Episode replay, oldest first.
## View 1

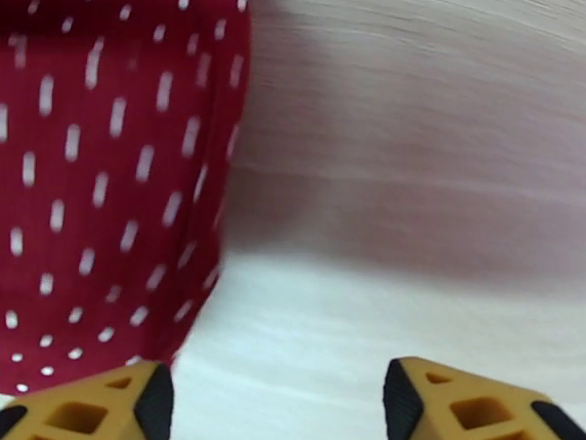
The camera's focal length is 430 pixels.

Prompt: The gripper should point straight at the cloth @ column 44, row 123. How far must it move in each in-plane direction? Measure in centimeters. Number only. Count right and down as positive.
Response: [-6.2, -4.8]

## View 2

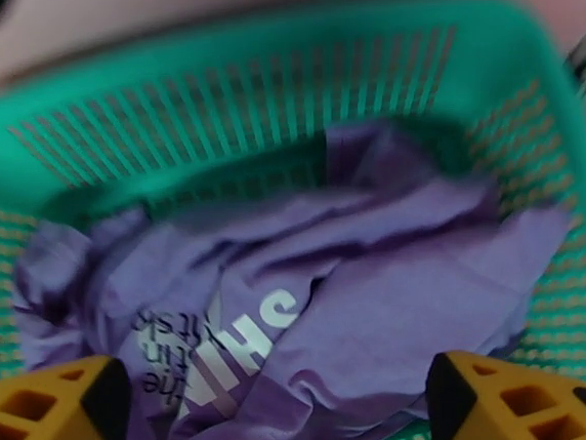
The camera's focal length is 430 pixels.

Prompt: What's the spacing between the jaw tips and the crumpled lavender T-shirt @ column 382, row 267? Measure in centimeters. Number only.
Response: 12.3

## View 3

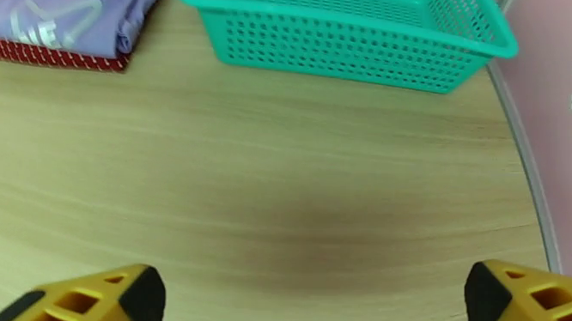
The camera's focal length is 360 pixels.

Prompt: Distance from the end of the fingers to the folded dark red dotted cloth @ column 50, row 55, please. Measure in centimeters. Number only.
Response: 39.8

